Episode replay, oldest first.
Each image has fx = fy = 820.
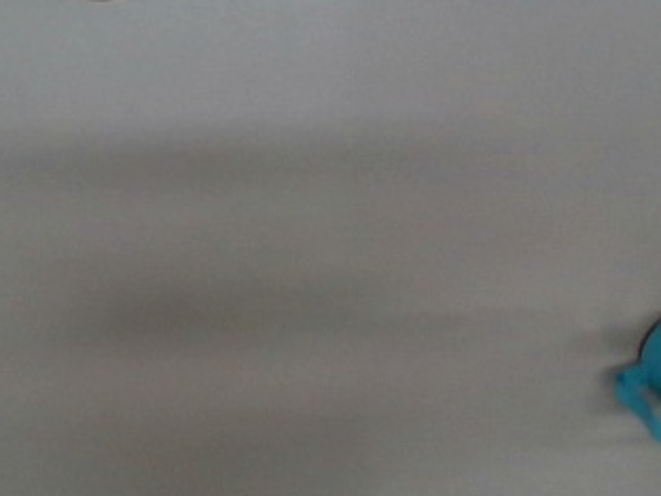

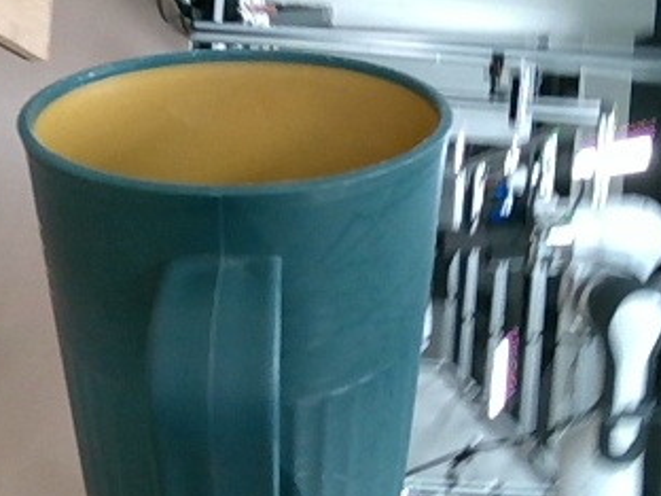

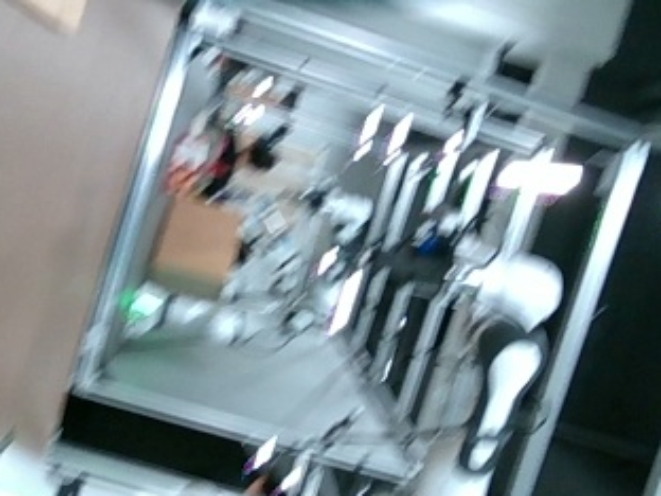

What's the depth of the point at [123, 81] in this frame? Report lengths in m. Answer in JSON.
{"result_m": 1.455}
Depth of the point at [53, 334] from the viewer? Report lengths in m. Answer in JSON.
{"result_m": 1.547}
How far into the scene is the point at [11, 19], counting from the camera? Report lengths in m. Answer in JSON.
{"result_m": 0.743}
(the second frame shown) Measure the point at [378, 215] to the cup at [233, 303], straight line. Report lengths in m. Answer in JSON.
{"result_m": 0.025}
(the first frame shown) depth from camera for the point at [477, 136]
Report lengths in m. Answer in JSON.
{"result_m": 0.547}
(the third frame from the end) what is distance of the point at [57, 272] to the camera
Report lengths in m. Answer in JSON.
{"result_m": 0.541}
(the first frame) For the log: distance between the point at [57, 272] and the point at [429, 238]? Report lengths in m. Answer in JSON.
{"result_m": 0.251}
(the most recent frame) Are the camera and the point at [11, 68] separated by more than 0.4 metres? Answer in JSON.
{"result": true}
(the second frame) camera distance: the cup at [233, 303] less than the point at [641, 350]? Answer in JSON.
{"result": true}
